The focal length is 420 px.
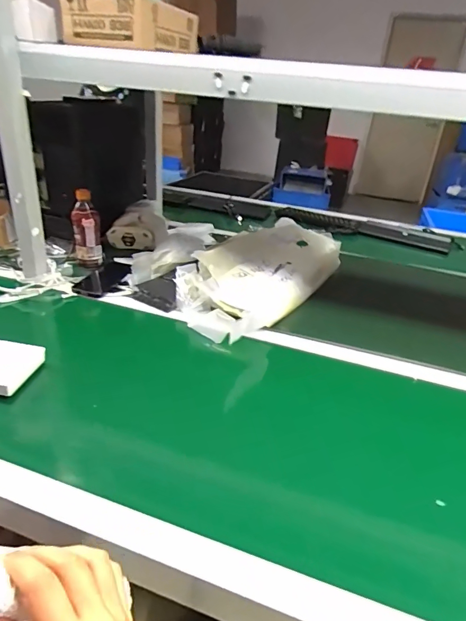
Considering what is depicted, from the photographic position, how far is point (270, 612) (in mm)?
399

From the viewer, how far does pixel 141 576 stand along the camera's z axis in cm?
42.7

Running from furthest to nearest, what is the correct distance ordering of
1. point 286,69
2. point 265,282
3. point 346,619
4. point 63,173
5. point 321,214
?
point 321,214 → point 63,173 → point 265,282 → point 286,69 → point 346,619

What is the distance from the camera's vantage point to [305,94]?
641mm

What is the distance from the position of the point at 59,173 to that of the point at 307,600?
1.410 metres

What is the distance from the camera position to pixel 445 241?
1.473 meters

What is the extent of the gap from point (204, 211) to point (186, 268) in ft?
2.707

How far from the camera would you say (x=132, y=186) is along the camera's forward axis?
1442 mm

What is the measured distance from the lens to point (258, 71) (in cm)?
65.7

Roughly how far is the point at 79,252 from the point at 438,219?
1.994 m

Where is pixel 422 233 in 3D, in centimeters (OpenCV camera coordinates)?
(70.0, -28.4, 153.9)

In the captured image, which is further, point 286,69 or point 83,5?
point 83,5

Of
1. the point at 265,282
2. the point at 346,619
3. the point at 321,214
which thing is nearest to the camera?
the point at 346,619

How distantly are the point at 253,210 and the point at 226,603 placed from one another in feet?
5.002

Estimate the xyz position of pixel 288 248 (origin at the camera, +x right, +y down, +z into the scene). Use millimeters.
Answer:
(134, -150, 1004)

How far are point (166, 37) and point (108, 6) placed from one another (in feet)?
0.475

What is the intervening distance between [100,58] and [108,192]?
2.374 ft

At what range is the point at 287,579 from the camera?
408 millimetres

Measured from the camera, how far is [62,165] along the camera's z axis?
1.362 meters

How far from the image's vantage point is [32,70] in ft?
2.748

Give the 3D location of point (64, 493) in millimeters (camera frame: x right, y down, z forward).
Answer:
(-194, 211, 481)

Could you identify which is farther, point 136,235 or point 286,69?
point 136,235

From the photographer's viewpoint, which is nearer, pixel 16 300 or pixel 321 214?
pixel 16 300
